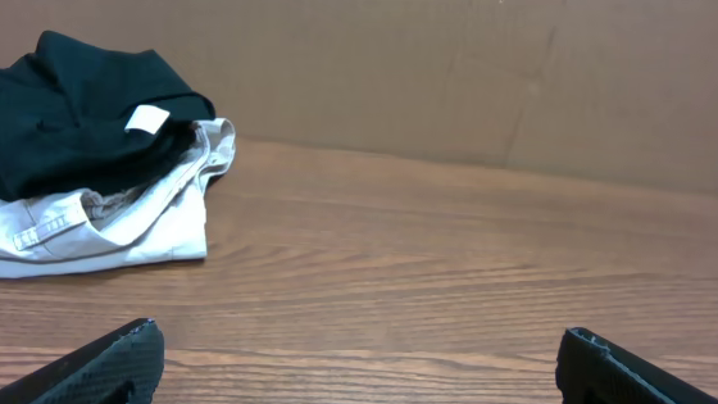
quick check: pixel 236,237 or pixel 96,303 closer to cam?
It's pixel 96,303.
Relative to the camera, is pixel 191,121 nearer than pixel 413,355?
no
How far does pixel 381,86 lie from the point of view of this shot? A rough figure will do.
Close to 60 cm.
